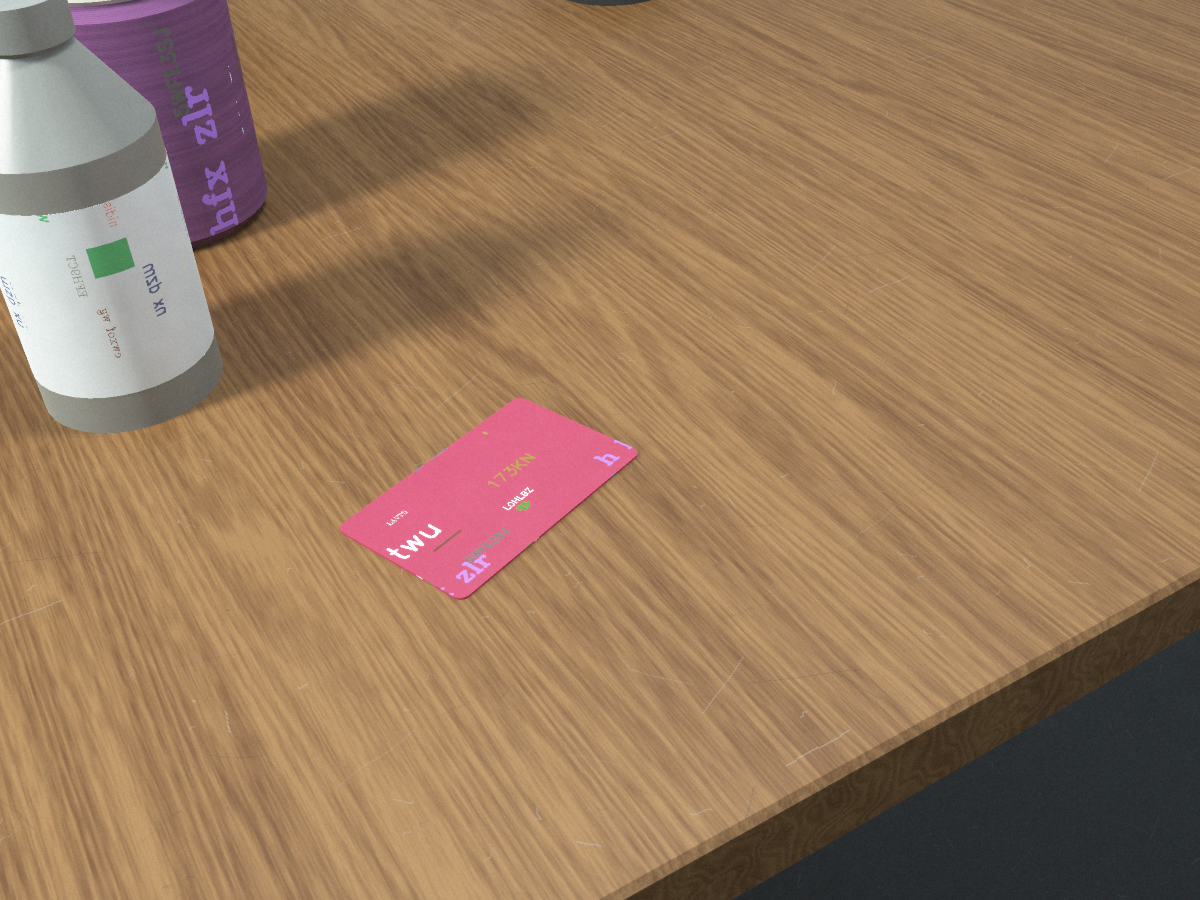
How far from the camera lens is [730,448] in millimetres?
429

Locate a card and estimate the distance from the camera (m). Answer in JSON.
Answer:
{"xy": [488, 496], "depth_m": 0.414}

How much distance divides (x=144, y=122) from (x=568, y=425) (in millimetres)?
166

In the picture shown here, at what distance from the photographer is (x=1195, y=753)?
4.654 ft

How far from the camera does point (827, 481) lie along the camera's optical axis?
41.4 cm

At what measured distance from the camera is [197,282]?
452 millimetres

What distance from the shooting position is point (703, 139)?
615 mm

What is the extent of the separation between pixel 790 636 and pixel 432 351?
188 millimetres

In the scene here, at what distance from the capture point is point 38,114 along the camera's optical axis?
1.277 feet

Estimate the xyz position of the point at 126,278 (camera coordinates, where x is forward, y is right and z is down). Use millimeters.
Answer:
(420, -153, -55)

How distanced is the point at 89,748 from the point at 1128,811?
49.93 inches

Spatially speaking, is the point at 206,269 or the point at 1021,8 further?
the point at 1021,8

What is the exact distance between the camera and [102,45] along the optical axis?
48.8 centimetres

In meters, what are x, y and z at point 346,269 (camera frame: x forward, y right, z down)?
(0.532, -0.104, -0.074)

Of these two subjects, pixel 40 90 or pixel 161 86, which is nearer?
pixel 40 90

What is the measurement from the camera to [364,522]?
406 millimetres

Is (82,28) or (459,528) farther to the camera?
(82,28)

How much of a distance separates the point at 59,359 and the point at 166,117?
0.128 metres
